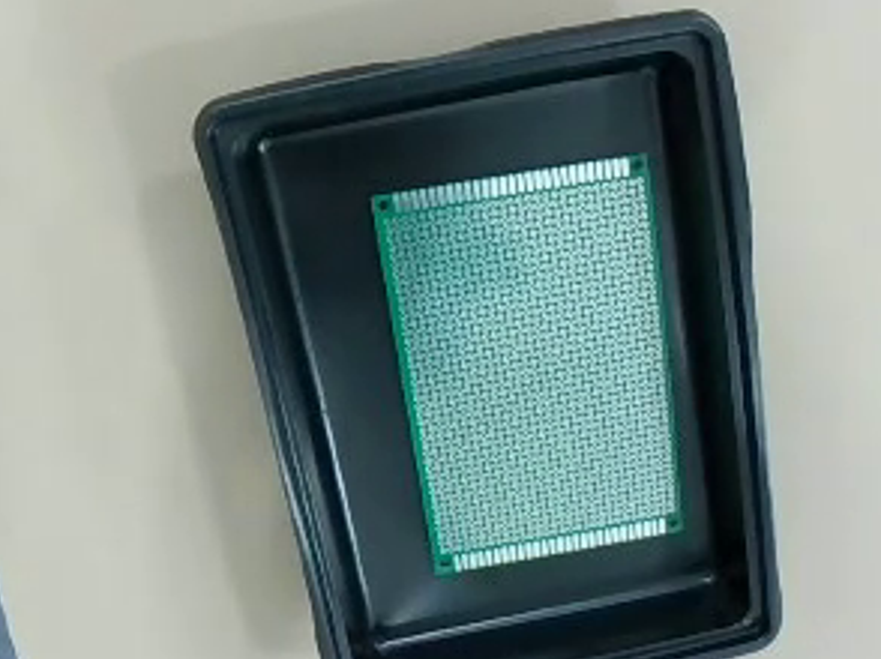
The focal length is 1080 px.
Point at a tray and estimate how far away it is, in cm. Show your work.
Position in the image: (274, 399)
Edge pixels: (268, 419), (756, 324)
Size in pixels = √((756 − 268)² + (419 − 324)²) = 497 px
Physical size ≈ 13.4 cm
Distance from the camera = focal length × physical size / size in pixels = 1080 × 13.4 / 497 = 29.1 cm
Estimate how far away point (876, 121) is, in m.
0.294
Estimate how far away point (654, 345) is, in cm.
31.1
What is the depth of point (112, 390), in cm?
31.5
